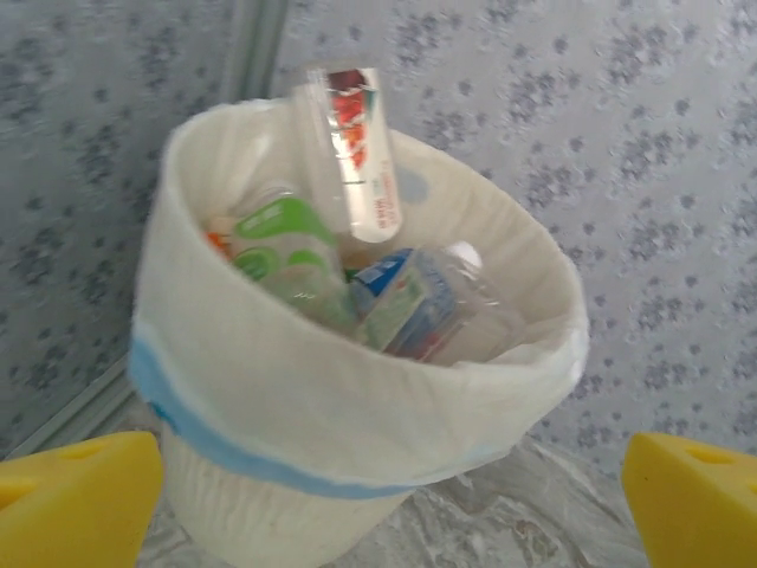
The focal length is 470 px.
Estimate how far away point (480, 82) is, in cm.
42.5
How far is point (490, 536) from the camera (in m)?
0.480
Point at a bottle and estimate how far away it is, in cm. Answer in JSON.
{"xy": [337, 97], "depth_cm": 30.3}
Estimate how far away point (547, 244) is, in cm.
33.9
